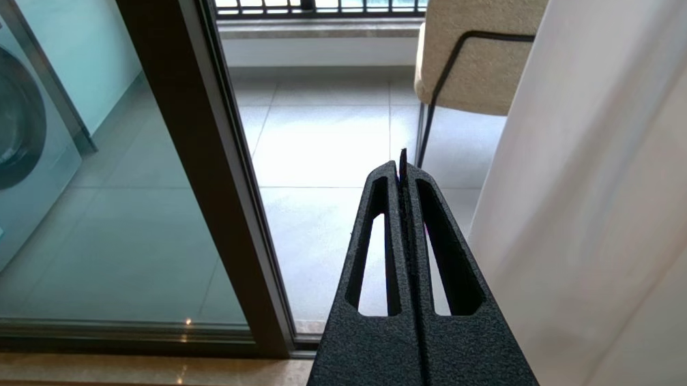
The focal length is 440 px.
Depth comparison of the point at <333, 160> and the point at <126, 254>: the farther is the point at <333, 160>.
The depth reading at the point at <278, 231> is 5.3 feet.
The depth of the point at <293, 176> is 6.0 feet.
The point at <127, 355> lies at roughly 4.2 feet from the camera.
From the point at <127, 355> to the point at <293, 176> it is 2.9 feet.
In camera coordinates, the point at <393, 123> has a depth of 6.8 feet.
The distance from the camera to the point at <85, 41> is 2.0 feet.
